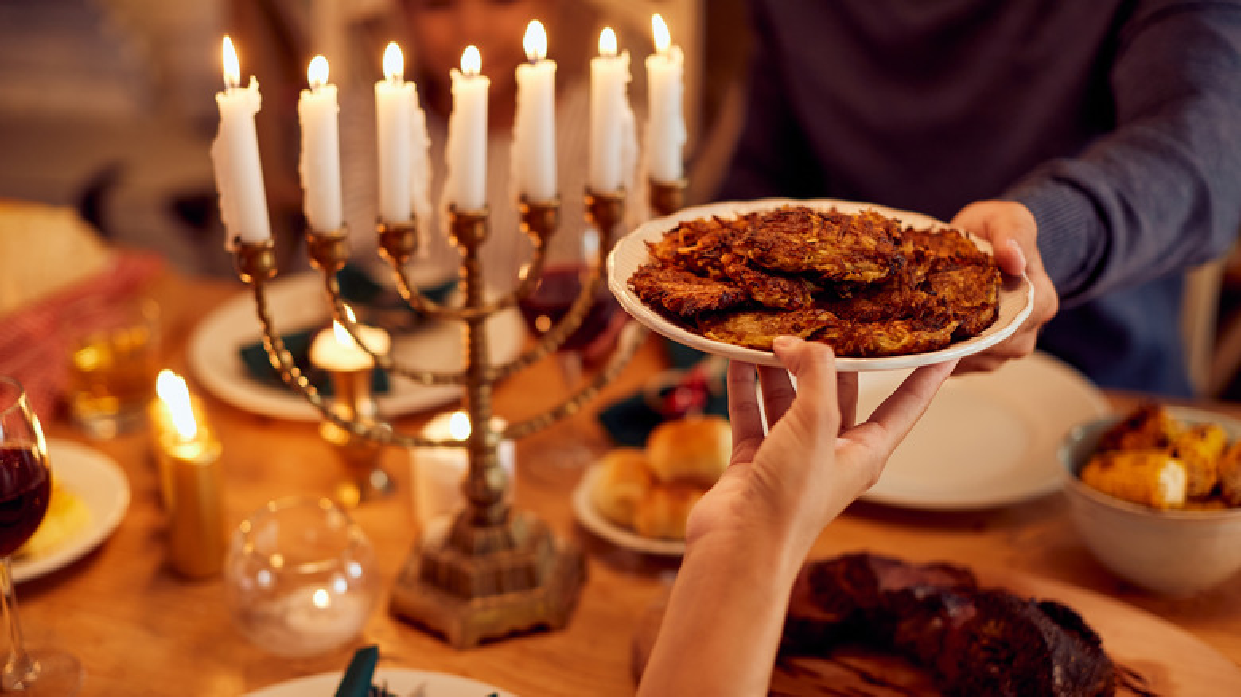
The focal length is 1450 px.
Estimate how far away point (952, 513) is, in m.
1.02
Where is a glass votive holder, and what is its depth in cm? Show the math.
Location: (301, 576)
Edge pixels: (290, 498), (311, 654)
Size in the image = √((311 - 290)² + (654 - 498)²) = 157 px
True size ≈ 9.4 cm
Depth = focal length · true size / size in the image = 1450 · 9.4 / 157 = 86.8 cm
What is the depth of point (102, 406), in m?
1.16
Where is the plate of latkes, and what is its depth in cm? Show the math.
Location: (818, 282)
Edge pixels: (608, 266), (1031, 298)
Size in the image = √((1031 - 608)² + (298 - 266)²) = 424 px
True size ≈ 21.6 cm
Depth = focal length · true size / size in the image = 1450 · 21.6 / 424 = 73.9 cm
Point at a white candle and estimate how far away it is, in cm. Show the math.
Location: (239, 158)
Edge pixels: (228, 37), (245, 242)
Size in the image = √((245 - 228)² + (242 - 37)²) = 206 px
True size ≈ 11.3 cm
Depth = focal length · true size / size in the image = 1450 · 11.3 / 206 = 79.5 cm
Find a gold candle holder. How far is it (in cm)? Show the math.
Location: (486, 533)
Edge pixels: (451, 212), (492, 638)
Size in the image = √((492 - 451)² + (638 - 212)²) = 428 px
True size ≈ 26.9 cm
Depth = focal length · true size / size in the image = 1450 · 26.9 / 428 = 91.1 cm
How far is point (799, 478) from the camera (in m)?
0.68
